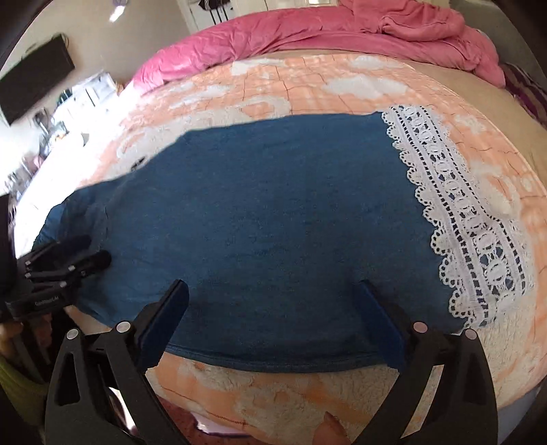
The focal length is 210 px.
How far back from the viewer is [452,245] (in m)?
0.089

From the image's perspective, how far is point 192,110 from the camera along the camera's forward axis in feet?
1.103

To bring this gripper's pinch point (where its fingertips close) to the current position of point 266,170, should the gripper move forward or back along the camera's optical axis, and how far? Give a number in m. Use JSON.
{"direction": "forward", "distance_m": 0.035}

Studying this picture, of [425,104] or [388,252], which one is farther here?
[425,104]

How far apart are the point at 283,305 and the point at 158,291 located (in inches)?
3.54

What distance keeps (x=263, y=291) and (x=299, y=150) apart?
4.64 inches

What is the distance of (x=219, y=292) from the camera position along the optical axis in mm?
118

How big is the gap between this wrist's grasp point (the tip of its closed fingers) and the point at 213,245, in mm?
47

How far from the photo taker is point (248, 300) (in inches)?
4.39

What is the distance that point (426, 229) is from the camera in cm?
10.1

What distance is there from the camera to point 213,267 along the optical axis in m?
0.128

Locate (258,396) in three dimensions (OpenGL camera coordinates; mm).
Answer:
(-8, -96, -89)

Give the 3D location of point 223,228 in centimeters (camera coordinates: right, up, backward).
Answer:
(-3.4, -0.2, -14.3)

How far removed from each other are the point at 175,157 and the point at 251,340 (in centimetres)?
19.7

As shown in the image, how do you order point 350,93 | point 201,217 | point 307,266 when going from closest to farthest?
point 307,266 < point 201,217 < point 350,93

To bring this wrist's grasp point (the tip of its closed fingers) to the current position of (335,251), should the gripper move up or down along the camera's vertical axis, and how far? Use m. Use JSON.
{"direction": "up", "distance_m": 0.022}

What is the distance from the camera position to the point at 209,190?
16.8 cm

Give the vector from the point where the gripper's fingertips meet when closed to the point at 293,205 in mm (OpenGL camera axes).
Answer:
(13, 50, -9)

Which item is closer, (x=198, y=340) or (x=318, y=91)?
(x=198, y=340)

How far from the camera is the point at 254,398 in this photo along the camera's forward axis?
8.9 cm

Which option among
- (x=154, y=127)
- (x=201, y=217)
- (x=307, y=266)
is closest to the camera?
(x=307, y=266)

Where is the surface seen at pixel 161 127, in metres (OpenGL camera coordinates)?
(-0.211, 0.188, -0.332)

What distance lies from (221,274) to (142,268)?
0.076 meters

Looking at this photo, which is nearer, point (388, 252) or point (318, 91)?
point (388, 252)

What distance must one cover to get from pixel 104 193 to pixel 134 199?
7.8 centimetres

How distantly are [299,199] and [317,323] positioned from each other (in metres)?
0.080

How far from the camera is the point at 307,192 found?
0.464ft
